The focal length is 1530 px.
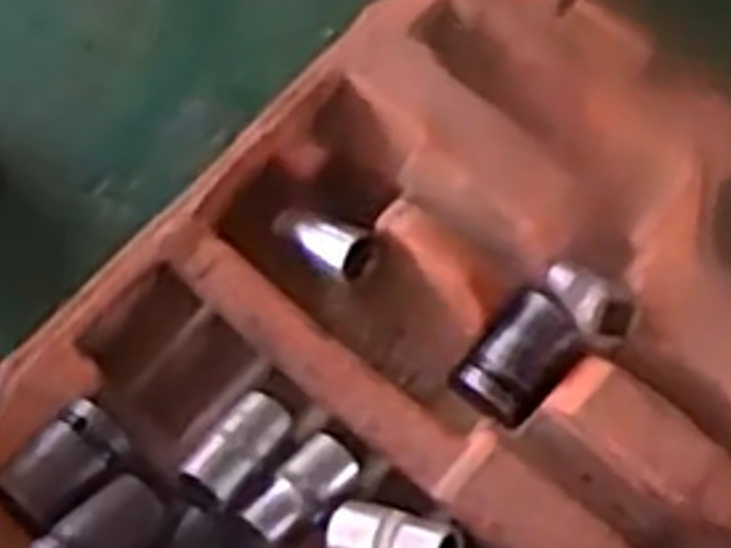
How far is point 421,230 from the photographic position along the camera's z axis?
1.701ft

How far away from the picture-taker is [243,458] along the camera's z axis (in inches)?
19.20

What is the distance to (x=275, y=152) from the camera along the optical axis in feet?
1.760

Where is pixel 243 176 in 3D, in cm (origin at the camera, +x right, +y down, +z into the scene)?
(-4.2, -3.3, 53.2)

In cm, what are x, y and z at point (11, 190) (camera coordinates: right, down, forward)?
(-13.0, -3.0, 56.5)

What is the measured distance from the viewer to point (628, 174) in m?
0.524

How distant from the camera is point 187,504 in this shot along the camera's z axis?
0.486 meters

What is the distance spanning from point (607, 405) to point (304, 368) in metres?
0.100

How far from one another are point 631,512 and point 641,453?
0.023 metres

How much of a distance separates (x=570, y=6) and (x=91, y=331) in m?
0.201

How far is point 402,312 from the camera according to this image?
52.9cm

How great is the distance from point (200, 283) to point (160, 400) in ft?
0.136

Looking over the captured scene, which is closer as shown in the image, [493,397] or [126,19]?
[493,397]

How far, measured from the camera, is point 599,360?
50.3cm

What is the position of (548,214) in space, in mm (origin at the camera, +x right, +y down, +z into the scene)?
(62, -20, 517)

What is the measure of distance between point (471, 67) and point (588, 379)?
118 millimetres

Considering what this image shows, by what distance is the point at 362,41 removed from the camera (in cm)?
54.2

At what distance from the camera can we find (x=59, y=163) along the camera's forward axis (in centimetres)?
57.2

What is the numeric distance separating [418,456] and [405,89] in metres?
0.129
